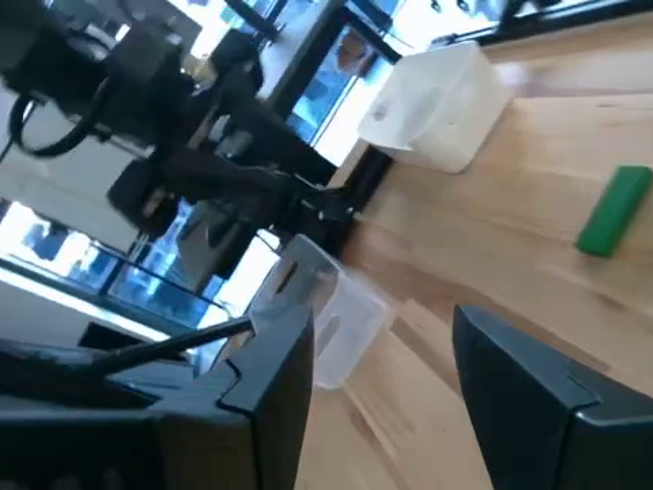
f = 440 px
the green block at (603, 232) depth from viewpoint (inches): 13.3
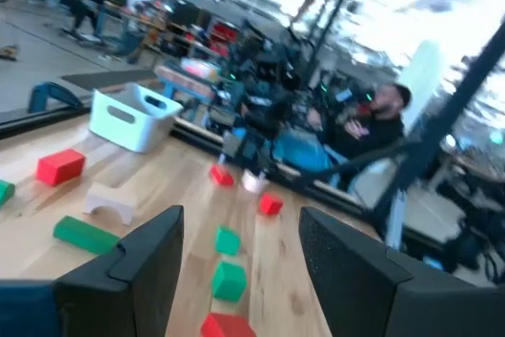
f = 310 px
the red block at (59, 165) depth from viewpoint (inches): 15.9
